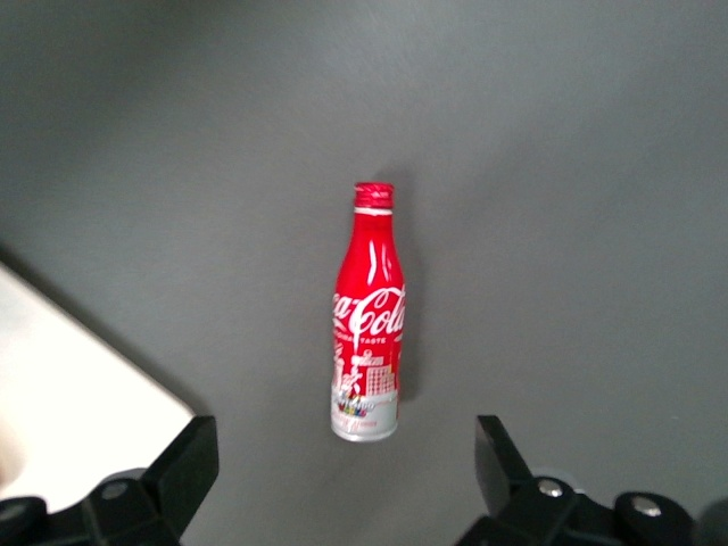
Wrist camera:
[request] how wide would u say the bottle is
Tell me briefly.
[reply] Width-wise, the bottle comes in at 48 millimeters.
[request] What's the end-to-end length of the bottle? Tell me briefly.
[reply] The longest visible dimension of the bottle is 182 millimeters.
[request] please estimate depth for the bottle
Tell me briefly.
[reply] The range from the camera to the bottle is 291 millimeters.
